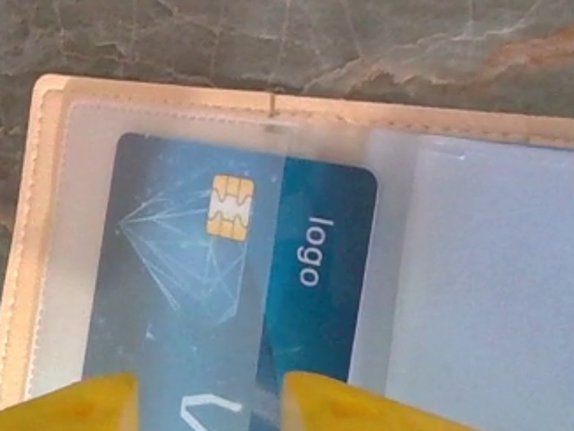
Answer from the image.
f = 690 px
<question>Determine how far the end effector tips are from the gold chip at pixel 229,208. I need it in inches. Reply in plain English.</question>
<answer>That's about 1.7in.</answer>
<question>teleop check: sideways distance from claw to the open tan leather card holder at pixel 22,261? I need it in inches. Reply in plain English.</question>
<answer>1.7in to the left or so.</answer>
<question>What's the approach distance from the fingertips to the open tan leather card holder at pixel 22,261? I need it in inches. Reply in plain English.</question>
<answer>2.5in ahead.</answer>
